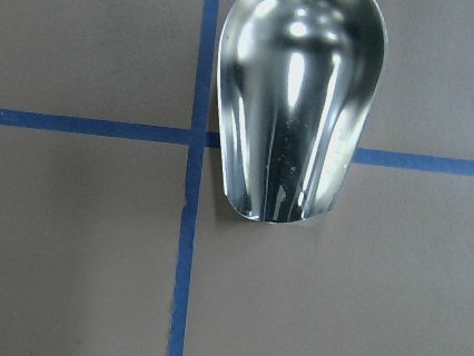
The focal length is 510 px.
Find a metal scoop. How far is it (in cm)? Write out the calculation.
Pixel: (304, 37)
Opposite edges: (219, 96), (373, 96)
Size in the image = 373 - 219 = 154 px
Real size: about 9.0 cm
Distance = focal length * real size / size in the image = 510 * 9.0 / 154 = 29.8 cm
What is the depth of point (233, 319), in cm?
33.3
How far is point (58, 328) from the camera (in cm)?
32.8
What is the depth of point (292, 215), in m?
0.31
